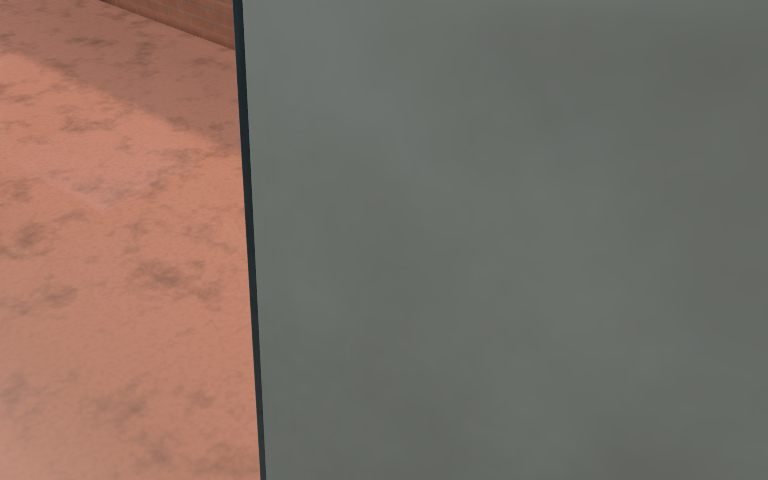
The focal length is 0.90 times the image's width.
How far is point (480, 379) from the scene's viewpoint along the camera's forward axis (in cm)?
43.9

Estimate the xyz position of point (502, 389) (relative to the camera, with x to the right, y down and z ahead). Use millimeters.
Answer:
(74, 93, 432)

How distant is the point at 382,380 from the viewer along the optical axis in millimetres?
498

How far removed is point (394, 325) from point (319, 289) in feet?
0.208

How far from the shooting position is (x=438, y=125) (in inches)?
14.37

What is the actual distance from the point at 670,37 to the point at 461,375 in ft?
0.810

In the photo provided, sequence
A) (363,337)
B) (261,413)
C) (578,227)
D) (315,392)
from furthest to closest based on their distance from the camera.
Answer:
1. (261,413)
2. (315,392)
3. (363,337)
4. (578,227)

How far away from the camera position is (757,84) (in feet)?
0.885

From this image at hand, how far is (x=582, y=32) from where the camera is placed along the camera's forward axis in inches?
11.77

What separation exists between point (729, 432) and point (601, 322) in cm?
8.3

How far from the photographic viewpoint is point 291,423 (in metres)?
0.602

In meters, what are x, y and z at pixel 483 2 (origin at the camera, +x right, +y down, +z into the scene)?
(0.046, -0.109, 0.318)

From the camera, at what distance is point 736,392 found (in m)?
0.339

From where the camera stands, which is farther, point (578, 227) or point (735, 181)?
point (578, 227)

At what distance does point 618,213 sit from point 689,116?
0.190ft

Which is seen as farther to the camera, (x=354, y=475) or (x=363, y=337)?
(x=354, y=475)

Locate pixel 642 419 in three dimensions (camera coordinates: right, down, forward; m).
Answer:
(0.142, 0.098, 0.380)

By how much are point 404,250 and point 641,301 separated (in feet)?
0.464

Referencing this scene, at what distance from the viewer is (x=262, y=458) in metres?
0.711

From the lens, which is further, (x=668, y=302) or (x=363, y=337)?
(x=363, y=337)

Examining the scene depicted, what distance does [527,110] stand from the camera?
13.05 inches

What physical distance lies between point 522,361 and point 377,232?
0.382 ft

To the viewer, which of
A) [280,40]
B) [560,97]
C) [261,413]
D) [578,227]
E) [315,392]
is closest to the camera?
[560,97]
